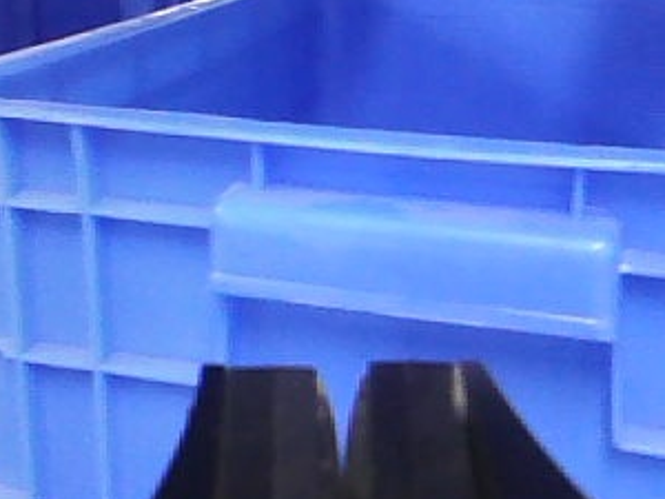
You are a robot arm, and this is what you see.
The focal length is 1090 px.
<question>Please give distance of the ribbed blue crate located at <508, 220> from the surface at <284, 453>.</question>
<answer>175 mm</answer>
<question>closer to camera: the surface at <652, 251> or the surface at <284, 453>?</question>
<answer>the surface at <284, 453></answer>
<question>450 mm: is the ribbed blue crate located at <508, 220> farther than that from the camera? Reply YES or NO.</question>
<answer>NO</answer>
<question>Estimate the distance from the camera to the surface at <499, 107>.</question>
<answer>669 mm</answer>
